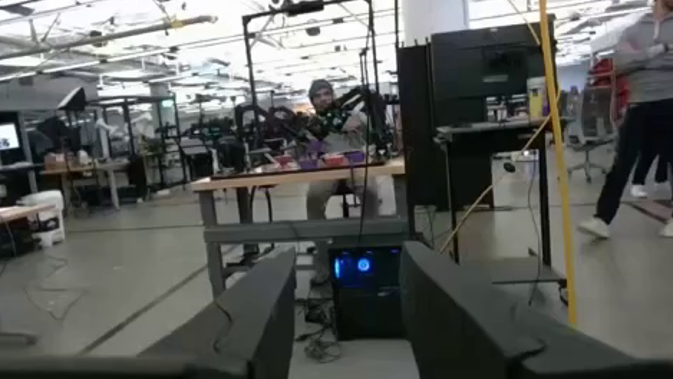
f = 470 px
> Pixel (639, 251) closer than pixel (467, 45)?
No.
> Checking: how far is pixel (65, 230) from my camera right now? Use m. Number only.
5.02
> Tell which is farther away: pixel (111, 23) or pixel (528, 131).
pixel (111, 23)
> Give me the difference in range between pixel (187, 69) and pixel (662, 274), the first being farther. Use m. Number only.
2.56
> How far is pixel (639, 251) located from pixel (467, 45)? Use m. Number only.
1.76
